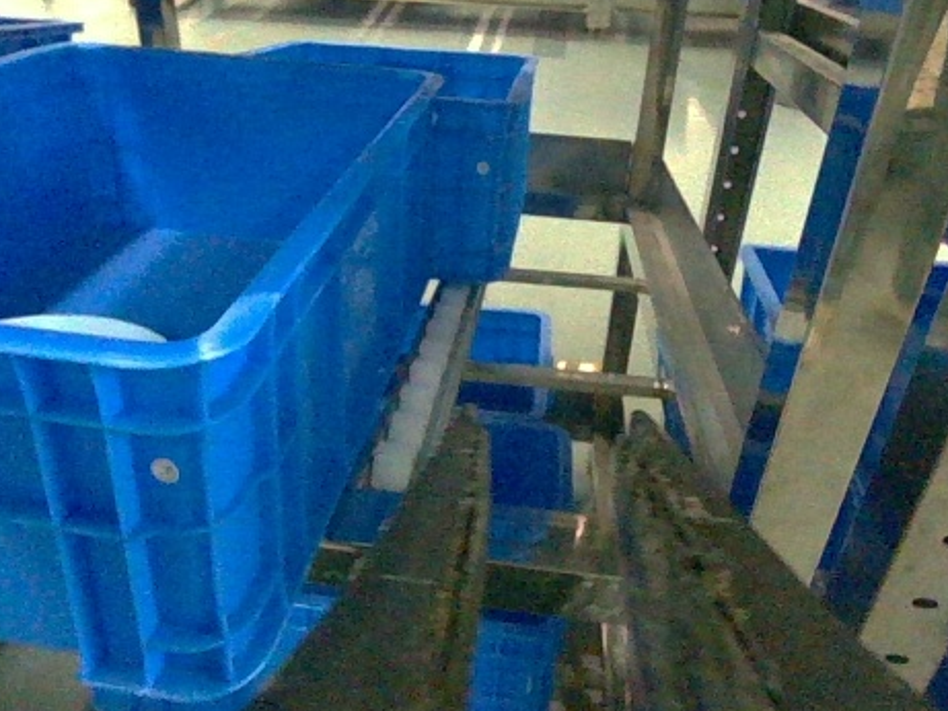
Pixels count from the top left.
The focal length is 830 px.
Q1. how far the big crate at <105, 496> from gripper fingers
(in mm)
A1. 234

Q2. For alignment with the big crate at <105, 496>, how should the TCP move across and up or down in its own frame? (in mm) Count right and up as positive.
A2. (-137, -145)

